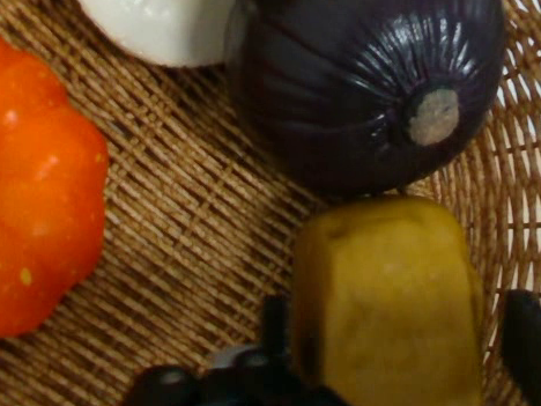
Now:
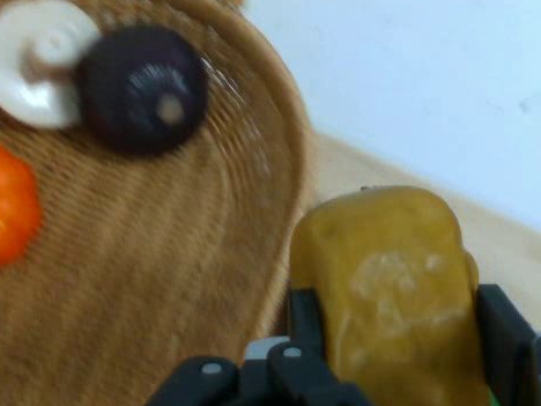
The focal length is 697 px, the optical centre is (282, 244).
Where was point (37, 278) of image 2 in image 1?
[55, 349]
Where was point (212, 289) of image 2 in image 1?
out of view
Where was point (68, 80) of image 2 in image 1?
out of view
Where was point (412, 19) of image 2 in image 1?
out of view
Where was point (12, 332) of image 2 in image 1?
out of view
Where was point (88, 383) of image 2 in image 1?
out of view
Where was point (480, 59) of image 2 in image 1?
out of view
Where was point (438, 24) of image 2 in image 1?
out of view
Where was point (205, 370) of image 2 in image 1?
on the gripper
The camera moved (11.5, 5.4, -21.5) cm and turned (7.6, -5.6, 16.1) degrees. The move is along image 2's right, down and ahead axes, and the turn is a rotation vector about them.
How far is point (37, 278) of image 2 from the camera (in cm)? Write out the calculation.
In image 1: (55, 349)
Lens distortion: small
Corrected for the turn = (55, 349) rotated by (-7.6, 5.6, -16.1) degrees = (172, 492)
Parallax in y = 492 − 278 = 214 px
Pixels from centre = 492 − 244 = 248 px
Depth = (focal length × move down − pixels from centre × move ahead) / parallax = (697 × 5.4 − 248 × (-21.5)) / 214 = (3763.8 − (-5332)) / 214 = 9095.8 / 214 = 42.5 cm
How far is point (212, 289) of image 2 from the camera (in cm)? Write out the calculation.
In image 1: out of view, so can't triangulate
Estimated depth ≈ 42.9 cm
